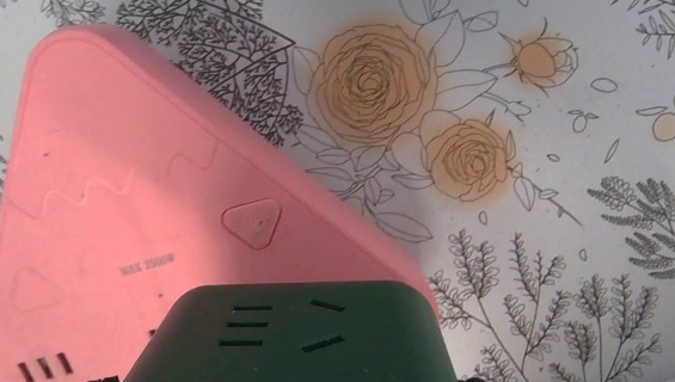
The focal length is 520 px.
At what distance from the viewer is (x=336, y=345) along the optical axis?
0.286 ft

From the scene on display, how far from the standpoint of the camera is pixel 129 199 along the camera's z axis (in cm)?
13.1

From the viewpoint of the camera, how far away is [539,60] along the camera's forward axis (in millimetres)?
179

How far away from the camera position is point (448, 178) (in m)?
0.18

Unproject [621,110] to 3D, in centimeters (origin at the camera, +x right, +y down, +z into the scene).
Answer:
(9.3, -2.6, 18.4)

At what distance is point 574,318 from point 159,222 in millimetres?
147

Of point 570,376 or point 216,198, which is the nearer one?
point 216,198

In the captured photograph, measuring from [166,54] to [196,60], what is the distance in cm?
1.0

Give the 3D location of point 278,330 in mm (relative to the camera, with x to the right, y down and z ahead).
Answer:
(-11, 25, 93)

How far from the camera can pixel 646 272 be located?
0.629 ft

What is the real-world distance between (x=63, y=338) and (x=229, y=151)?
0.07 m

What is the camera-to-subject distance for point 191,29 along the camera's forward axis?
0.548ft

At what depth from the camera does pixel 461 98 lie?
0.18m

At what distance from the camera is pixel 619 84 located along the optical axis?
0.18 metres

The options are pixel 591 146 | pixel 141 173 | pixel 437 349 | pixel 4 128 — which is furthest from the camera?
pixel 591 146

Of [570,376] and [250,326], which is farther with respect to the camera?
[570,376]

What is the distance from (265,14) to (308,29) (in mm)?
15

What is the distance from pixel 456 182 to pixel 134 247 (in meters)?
0.11

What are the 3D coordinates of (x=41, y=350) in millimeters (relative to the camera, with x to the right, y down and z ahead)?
(-87, 47, 140)

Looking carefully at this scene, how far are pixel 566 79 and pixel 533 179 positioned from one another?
0.03m

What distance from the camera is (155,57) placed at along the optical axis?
0.13 m

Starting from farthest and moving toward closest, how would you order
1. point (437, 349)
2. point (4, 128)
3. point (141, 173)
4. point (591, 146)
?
point (591, 146) > point (4, 128) > point (141, 173) > point (437, 349)

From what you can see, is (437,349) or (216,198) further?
(216,198)
